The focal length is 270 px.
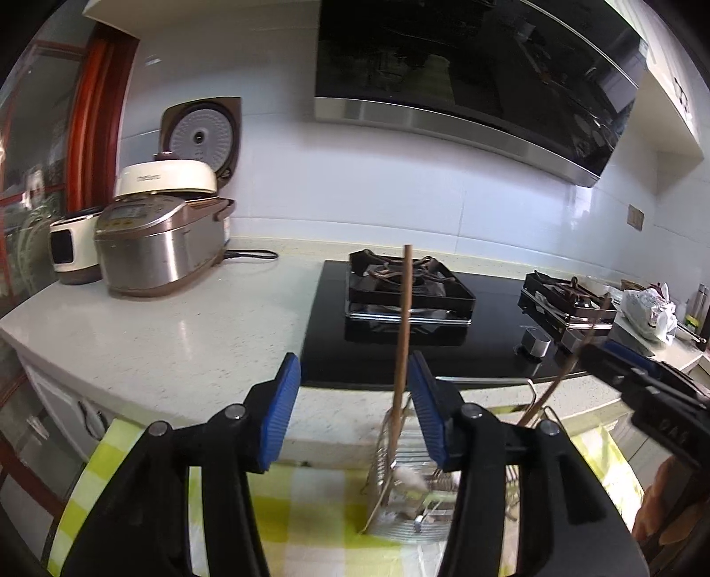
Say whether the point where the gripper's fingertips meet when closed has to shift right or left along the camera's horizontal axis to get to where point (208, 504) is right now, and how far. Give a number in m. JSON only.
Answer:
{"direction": "left", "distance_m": 0.033}

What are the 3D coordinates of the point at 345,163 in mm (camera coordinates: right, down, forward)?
(-21, -344, 677)

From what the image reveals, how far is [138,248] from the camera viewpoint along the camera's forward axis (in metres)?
0.357

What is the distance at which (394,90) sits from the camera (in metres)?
0.487

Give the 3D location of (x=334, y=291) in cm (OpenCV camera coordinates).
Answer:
(-3.6, -0.1, 51.6)

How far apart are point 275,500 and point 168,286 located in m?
0.398

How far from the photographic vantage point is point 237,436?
66mm

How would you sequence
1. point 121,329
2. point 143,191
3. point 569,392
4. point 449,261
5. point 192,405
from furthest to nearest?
point 449,261, point 143,191, point 121,329, point 569,392, point 192,405

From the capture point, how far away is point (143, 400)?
21.4cm

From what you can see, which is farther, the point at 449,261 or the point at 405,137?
the point at 449,261

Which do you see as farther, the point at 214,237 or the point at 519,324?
the point at 214,237

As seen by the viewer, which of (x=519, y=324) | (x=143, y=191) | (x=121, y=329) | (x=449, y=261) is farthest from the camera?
(x=449, y=261)

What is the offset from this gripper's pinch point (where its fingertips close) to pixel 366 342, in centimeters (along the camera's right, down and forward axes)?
(1.7, 3.3, 23.7)

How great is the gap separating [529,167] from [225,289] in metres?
0.914

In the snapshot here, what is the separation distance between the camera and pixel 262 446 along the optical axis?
0.220 feet

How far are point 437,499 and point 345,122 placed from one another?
744mm

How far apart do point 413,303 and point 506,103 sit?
0.549 meters

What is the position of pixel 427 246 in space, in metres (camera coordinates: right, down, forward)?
(0.214, -0.133, 0.774)

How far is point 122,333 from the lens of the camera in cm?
30.8

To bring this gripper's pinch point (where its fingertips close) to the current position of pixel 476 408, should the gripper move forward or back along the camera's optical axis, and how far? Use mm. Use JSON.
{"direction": "back", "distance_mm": 53}

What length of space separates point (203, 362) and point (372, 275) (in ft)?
0.921

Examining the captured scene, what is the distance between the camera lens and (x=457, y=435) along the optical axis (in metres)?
0.071

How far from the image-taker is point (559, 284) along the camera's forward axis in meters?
0.561

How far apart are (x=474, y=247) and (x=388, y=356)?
0.585 metres

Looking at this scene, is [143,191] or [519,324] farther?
[519,324]

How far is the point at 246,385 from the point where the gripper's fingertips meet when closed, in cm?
19.5

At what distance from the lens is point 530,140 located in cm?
53.2
